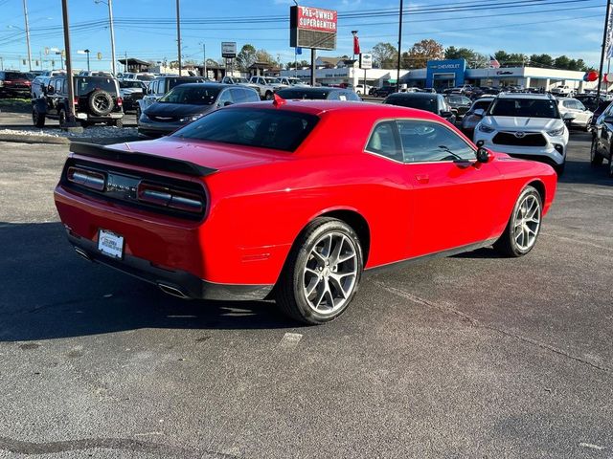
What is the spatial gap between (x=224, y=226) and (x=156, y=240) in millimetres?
476

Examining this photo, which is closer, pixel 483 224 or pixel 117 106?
pixel 483 224

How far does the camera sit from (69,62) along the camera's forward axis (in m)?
16.9

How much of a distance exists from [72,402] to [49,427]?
24cm

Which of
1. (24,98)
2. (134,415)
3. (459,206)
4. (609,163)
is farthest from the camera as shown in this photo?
(24,98)

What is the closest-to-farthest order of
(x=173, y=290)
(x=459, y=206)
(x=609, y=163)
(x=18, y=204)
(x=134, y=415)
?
(x=134, y=415)
(x=173, y=290)
(x=459, y=206)
(x=18, y=204)
(x=609, y=163)

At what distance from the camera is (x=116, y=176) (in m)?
3.92

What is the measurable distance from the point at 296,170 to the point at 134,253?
1.20 m

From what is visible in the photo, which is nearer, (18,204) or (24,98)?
(18,204)

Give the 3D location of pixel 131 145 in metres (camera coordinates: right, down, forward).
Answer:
(-1.35, -0.65, 4.41)

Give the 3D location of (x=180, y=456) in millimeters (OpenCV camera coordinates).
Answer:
(-576, 1040, 2619)

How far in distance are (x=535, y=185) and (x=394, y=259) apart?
8.15 ft

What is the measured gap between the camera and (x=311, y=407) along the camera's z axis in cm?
307

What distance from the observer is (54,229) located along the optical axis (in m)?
6.52

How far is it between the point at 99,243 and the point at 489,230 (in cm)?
355

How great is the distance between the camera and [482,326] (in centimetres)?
424

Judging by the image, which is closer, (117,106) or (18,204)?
(18,204)

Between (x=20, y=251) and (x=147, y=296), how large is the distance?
191 centimetres

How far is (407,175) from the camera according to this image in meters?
4.54

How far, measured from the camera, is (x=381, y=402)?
3148mm

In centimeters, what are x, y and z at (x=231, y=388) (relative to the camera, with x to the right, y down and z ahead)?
(-42, 90, 323)

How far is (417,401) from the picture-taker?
3.17 metres

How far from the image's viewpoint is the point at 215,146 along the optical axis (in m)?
4.41
